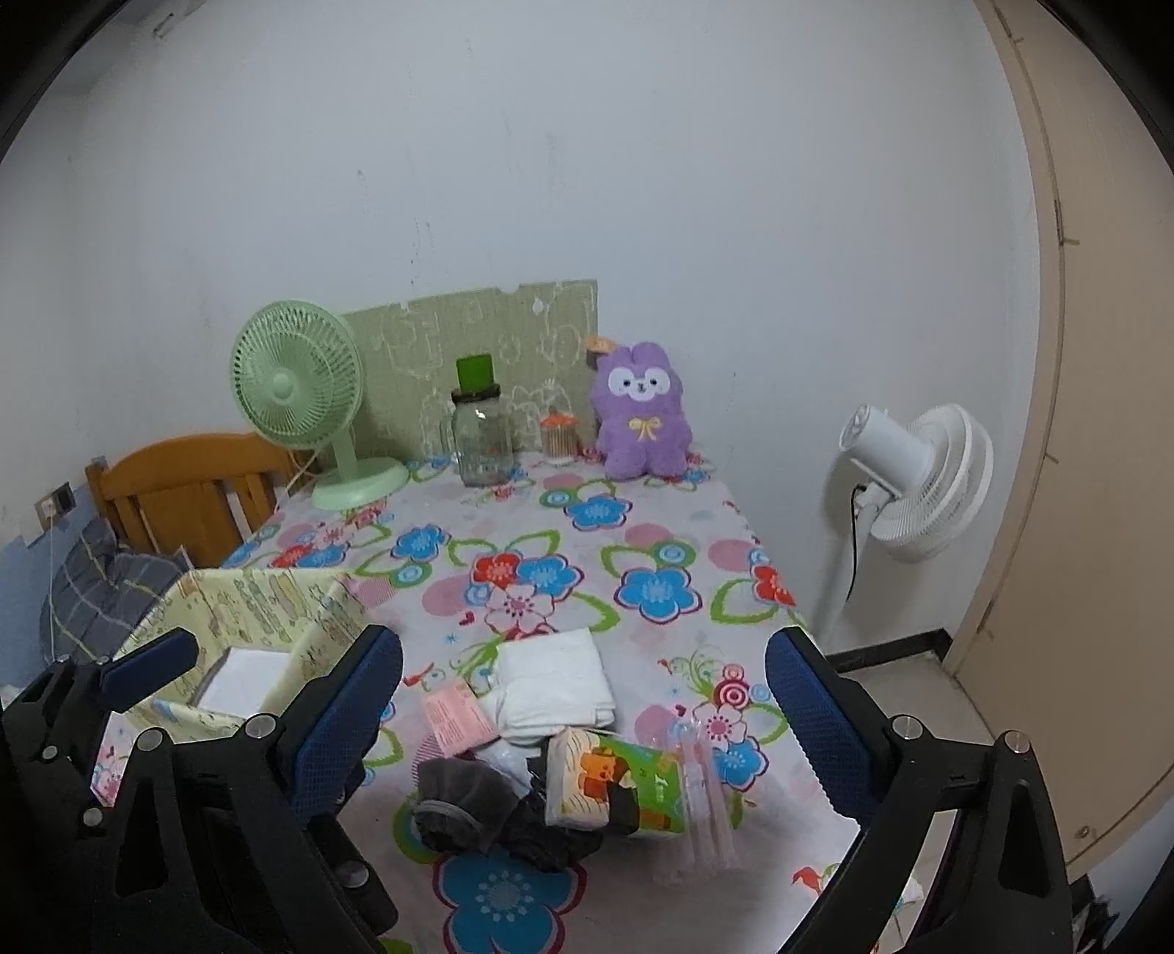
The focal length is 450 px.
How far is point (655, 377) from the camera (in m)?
0.651
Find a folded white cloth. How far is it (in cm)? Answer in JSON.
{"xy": [558, 683], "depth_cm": 26.0}
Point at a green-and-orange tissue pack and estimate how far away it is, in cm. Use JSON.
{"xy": [624, 782], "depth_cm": 19.8}
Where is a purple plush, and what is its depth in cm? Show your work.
Position in the image: (643, 415)
Opposite edges: (595, 418), (682, 407)
Size in pixels = √((682 - 595)² + (418 - 407)²) = 88 px
Real size ≈ 13.0 cm
Distance from the camera = focal length × real size / size in pixels = 450 × 13.0 / 88 = 66.5 cm
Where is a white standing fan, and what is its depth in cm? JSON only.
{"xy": [910, 478], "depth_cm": 59.5}
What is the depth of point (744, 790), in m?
0.226
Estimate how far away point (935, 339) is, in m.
0.670
